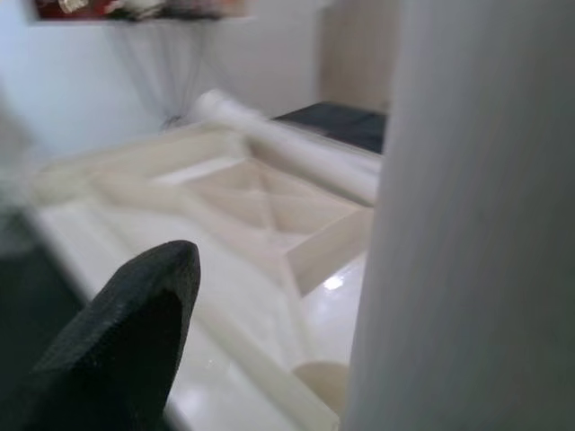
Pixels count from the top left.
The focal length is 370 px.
depth of the surface at (x=490, y=239)
Use mm. A rough figure will do.
=> Depth: 50 millimeters.
At what distance from the camera does the surface at (x=558, y=68) appear in mm? A rough figure will do.
=> The surface at (x=558, y=68) sits about 61 millimeters away.
the depth at the surface at (x=552, y=254) in mm? A rough figure will do.
=> It's about 57 millimeters away.
What's the distance to the surface at (x=493, y=182) from the camera position in mm? A rough figure will do.
=> It's roughly 69 millimeters from the lens.
please estimate depth for the surface at (x=561, y=246)
Use mm. A rough figure will do.
=> Around 65 millimeters.
Please estimate how far the surface at (x=561, y=246) lies from the surface at (x=558, y=68). Use mm. A rough figure will do.
=> Best guess: 31 millimeters.
